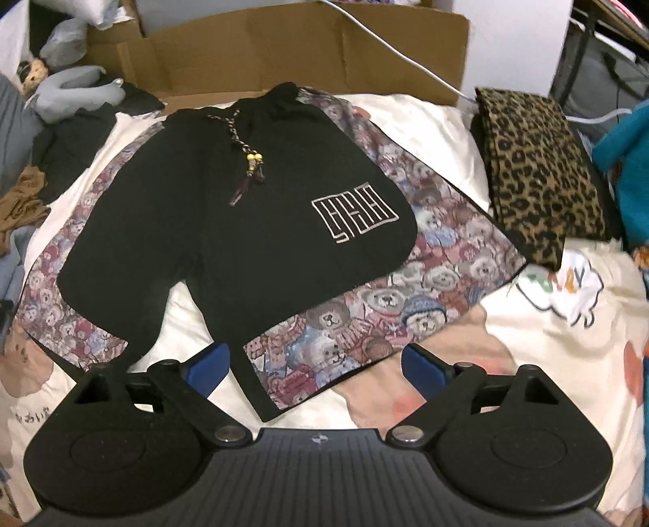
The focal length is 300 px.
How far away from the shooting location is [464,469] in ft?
0.141

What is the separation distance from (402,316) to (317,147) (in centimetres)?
27.5

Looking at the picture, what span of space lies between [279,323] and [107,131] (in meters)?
0.590

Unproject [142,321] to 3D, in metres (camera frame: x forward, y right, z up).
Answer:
(0.296, -0.207, -0.050)

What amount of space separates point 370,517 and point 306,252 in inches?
11.69

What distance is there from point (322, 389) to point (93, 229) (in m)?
0.431

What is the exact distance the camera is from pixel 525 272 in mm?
302

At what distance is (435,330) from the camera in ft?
0.909

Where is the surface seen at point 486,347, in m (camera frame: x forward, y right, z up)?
(0.268, 0.164, -0.071)

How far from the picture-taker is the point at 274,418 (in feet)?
0.806

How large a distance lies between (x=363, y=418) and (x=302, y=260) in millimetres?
172

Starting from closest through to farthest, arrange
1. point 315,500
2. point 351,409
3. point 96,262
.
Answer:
point 315,500, point 351,409, point 96,262

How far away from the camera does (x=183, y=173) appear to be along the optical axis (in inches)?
16.17

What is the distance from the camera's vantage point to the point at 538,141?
334 millimetres

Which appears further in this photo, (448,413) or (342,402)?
(342,402)

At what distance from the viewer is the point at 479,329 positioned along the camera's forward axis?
0.277 meters

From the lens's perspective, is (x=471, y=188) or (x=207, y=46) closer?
(x=471, y=188)

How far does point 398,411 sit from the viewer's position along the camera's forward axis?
238mm

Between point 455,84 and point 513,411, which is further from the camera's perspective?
point 455,84

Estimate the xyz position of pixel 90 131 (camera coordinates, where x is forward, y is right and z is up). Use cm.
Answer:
(45.1, -51.0, 31.9)

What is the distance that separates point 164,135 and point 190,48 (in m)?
0.302

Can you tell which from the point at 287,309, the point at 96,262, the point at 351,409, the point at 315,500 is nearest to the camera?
the point at 315,500

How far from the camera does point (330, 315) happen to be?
28.9 centimetres
